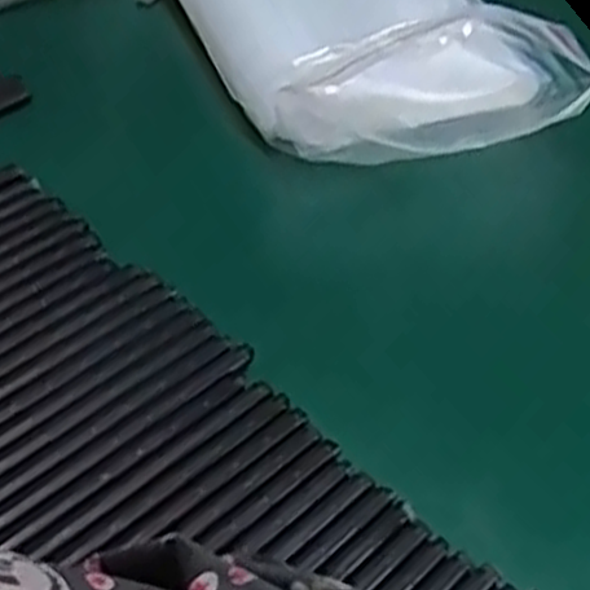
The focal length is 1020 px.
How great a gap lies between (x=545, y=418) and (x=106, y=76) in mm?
257

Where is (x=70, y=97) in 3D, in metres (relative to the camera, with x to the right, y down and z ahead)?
(-0.101, -0.088, 0.466)

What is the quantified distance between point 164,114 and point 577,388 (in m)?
0.22

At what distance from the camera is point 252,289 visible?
0.45 metres

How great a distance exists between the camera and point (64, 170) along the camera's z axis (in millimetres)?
436

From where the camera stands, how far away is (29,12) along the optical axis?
1.695ft

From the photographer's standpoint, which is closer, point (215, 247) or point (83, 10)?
point (215, 247)

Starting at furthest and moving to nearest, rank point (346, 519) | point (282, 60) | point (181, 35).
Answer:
point (181, 35)
point (282, 60)
point (346, 519)

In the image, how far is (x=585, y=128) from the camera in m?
0.45

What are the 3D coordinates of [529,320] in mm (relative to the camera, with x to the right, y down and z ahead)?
(107, 11, 462)

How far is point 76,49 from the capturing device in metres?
0.50

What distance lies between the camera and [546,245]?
458 mm

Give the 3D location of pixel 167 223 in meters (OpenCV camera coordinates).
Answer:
(-0.055, -0.031, 0.445)

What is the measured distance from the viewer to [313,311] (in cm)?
45.6

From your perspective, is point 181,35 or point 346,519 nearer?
point 346,519

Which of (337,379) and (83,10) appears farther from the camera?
(83,10)

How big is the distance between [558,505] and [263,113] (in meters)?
0.22

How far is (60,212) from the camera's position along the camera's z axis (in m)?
0.40

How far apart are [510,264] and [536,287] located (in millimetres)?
16

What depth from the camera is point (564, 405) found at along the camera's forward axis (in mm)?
462

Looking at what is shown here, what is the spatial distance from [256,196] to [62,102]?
96mm

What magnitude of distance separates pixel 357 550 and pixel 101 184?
209 millimetres

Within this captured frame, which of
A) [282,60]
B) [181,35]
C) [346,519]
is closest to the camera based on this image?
[346,519]
